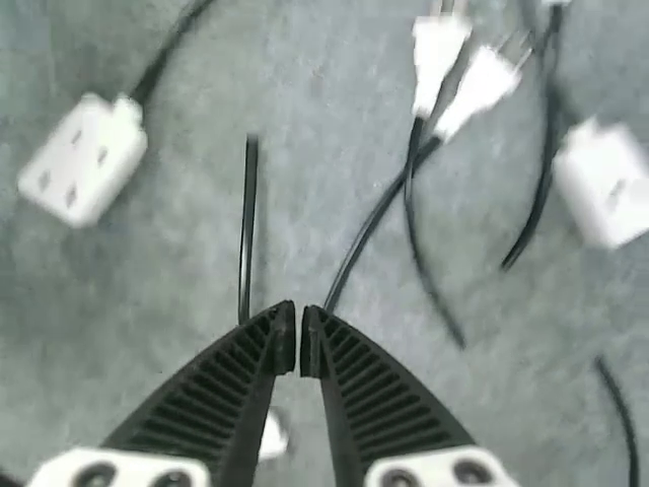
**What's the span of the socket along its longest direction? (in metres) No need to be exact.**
around 0.06 m

